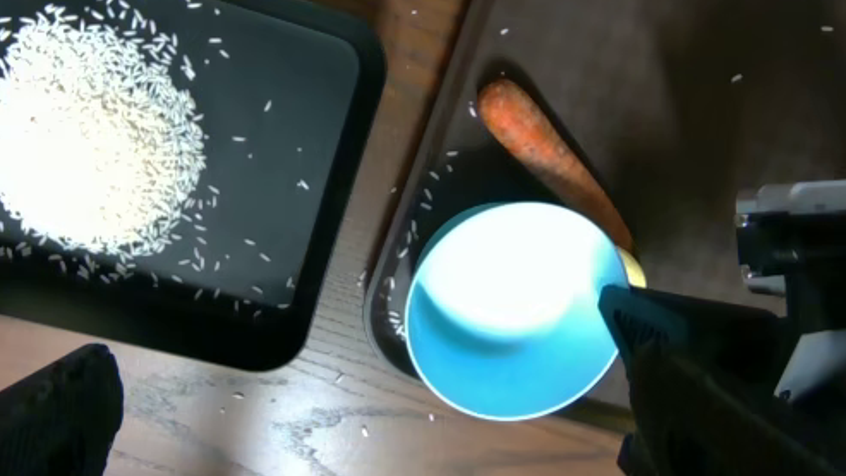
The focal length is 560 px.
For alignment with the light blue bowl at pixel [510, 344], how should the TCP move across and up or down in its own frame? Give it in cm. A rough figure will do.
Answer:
right: 8 cm / down: 16 cm
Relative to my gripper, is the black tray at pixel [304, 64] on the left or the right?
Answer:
left
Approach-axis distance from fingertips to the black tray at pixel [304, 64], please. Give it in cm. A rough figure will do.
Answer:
22 cm
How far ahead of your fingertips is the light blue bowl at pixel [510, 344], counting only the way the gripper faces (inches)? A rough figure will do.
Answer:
7 in
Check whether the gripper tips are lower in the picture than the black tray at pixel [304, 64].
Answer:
yes
